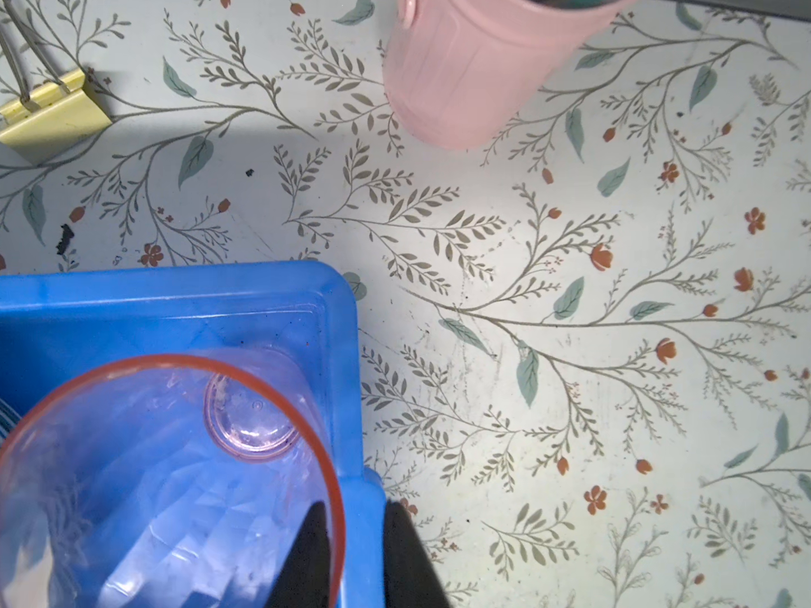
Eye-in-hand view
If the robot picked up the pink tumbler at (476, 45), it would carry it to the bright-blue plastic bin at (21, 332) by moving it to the left in the frame.
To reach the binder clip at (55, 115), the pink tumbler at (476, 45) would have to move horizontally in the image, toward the left.
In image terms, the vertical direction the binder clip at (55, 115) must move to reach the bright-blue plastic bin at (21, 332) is down.
